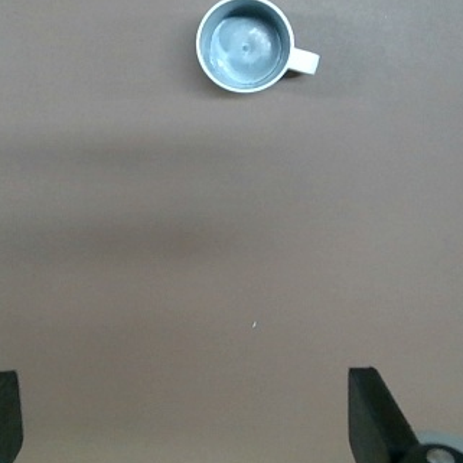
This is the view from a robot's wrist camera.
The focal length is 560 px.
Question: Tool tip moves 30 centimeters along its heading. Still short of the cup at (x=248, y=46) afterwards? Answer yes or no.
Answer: Yes.

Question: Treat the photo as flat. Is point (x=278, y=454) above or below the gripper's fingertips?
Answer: Point (x=278, y=454) appears below the gripper's fingertips in the photo.

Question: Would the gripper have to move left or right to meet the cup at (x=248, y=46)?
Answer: Right, no doubt.

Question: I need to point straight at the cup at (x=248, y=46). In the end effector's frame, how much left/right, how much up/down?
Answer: You'd move 4.0 centimeters to the right and 13.9 centimeters up.

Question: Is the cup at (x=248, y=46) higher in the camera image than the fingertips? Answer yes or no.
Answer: Yes.

